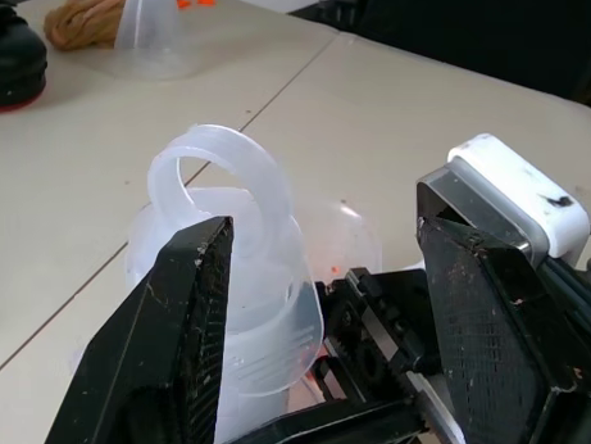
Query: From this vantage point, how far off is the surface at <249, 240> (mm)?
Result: 132 mm
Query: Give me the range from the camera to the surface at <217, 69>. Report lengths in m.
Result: 0.60 m
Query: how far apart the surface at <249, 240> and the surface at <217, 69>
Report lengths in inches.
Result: 20 in
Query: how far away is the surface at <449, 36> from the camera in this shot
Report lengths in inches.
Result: 32 in
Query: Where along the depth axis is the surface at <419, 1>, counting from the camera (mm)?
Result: 801 mm
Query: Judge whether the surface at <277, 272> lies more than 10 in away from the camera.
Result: No
